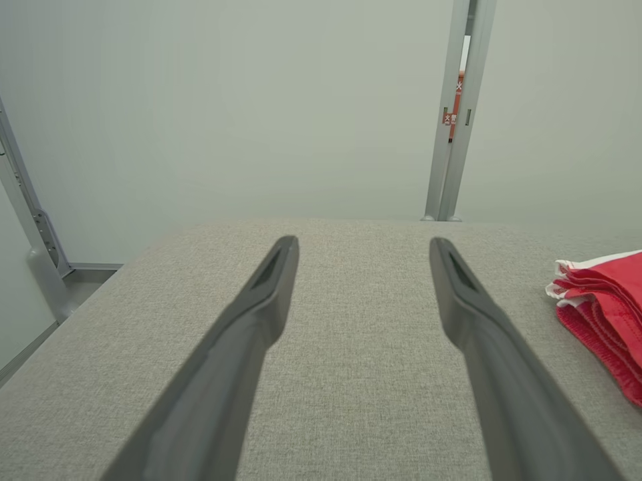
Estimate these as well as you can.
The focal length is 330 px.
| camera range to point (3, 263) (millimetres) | 622 |
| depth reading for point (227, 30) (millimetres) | 644 |
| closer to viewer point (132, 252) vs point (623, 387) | point (623, 387) |
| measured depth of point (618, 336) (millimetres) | 237 |
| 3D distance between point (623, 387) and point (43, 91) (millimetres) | 1070 |
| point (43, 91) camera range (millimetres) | 730 |
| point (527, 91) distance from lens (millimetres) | 642 |
